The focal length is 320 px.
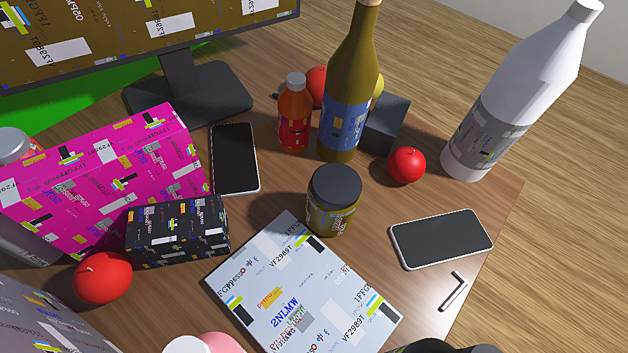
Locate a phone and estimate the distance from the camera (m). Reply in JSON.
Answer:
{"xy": [439, 239], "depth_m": 0.518}

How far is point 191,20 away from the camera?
1.750 ft

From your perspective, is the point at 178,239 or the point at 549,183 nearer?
the point at 178,239

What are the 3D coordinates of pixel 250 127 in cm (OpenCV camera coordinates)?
(-12.2, -9.5, 61.7)

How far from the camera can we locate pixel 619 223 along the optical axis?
56.80 inches

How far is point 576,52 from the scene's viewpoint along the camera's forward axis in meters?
0.39

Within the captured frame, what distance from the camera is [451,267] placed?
502mm

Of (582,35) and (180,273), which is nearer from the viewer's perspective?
(582,35)

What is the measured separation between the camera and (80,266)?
0.40m

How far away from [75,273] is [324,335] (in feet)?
1.07

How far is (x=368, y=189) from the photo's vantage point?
57.0cm

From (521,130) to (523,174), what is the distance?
128.7 cm

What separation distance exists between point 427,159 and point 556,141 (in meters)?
1.52

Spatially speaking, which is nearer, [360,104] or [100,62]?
[360,104]

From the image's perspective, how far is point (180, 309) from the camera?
0.44 meters

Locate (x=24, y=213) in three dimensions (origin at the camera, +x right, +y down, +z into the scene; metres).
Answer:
(-0.310, 0.039, 0.342)

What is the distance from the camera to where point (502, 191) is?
59.2cm

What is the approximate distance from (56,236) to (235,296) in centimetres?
23.2

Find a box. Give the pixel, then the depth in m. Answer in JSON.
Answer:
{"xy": [177, 231], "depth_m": 0.416}
